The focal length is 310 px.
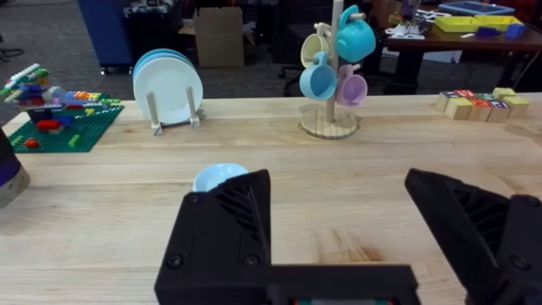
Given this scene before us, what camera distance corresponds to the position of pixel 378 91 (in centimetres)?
265.7

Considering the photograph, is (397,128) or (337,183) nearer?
(337,183)

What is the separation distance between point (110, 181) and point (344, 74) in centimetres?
40.2

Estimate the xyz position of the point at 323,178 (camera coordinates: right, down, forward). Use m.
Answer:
(0.081, 0.033, 0.449)

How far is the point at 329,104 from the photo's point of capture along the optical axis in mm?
543

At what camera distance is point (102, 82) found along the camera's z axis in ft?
9.647

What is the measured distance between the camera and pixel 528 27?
1.427 m

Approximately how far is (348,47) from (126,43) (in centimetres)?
300.2

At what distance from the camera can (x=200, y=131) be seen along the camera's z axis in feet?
1.832

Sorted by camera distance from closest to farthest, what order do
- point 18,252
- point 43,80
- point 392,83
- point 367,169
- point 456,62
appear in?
point 18,252 → point 367,169 → point 43,80 → point 392,83 → point 456,62

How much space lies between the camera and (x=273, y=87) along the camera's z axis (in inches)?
109.15

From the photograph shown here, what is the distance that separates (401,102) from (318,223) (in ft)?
1.248

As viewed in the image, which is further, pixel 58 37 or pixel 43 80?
pixel 58 37

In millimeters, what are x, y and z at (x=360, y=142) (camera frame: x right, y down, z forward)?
(155, -22, 522)

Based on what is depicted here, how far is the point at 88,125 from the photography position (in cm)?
57.6

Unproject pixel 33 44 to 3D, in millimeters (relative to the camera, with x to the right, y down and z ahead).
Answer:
(-2943, -1390, 3858)

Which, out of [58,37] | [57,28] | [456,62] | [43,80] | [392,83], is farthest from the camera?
[57,28]

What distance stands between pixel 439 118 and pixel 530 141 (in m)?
0.141

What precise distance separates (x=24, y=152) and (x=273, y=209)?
17.15 inches

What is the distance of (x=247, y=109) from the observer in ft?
2.048

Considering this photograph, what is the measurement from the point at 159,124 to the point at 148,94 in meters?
0.055

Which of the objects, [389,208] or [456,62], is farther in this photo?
[456,62]

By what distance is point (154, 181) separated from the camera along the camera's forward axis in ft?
1.478
